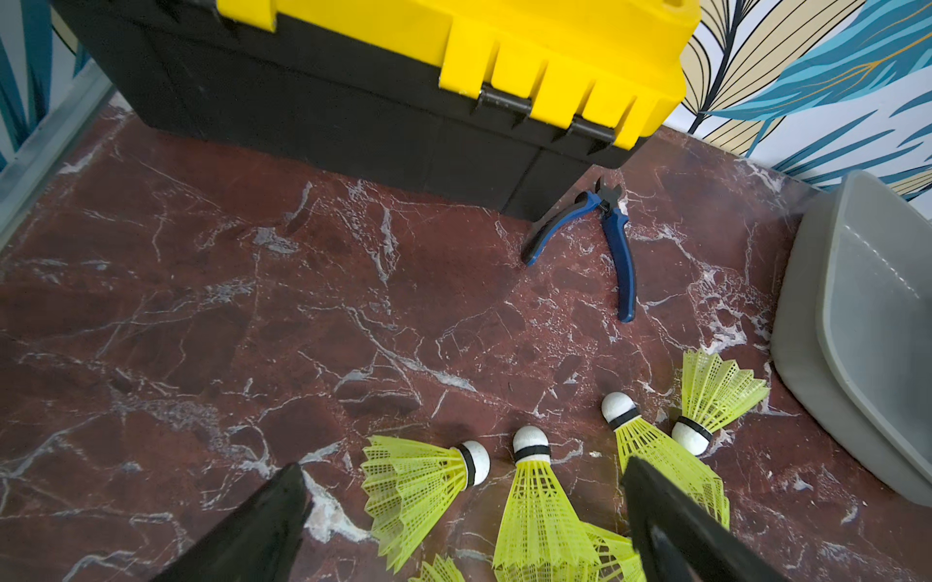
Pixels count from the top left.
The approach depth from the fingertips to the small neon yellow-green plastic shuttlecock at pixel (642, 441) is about 110 millimeters.
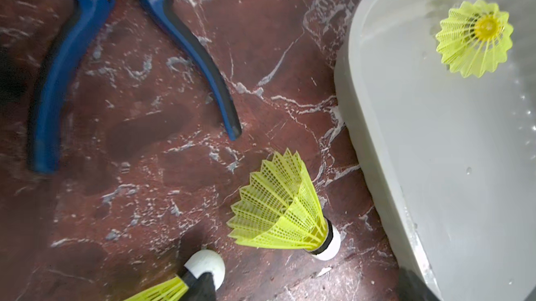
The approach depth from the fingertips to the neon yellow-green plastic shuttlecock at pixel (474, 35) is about 215 millimeters.
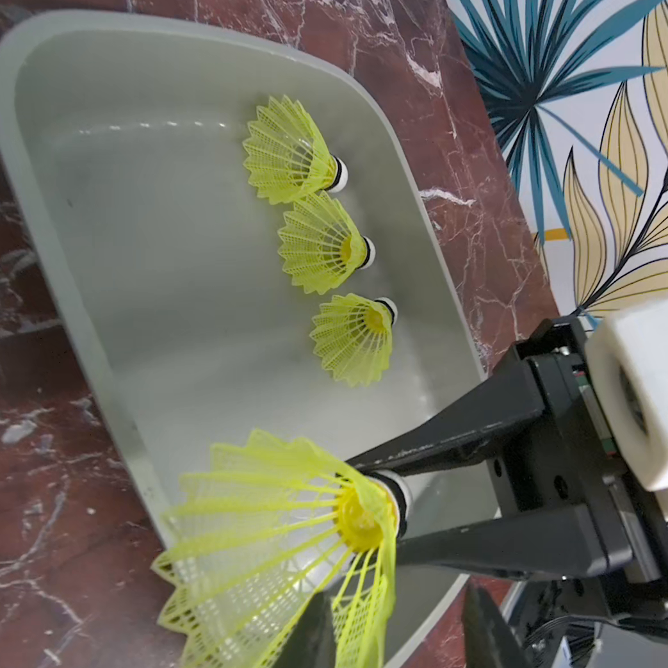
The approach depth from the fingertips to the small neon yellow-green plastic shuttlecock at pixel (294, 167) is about 285 millimeters.
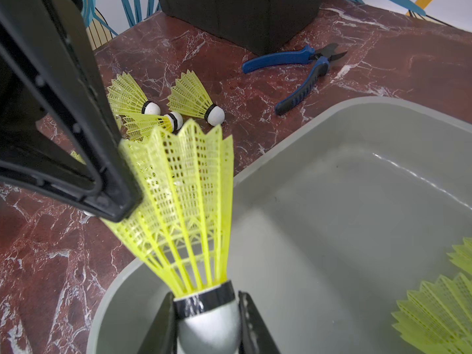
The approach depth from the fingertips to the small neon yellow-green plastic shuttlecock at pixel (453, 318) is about 43 millimeters.
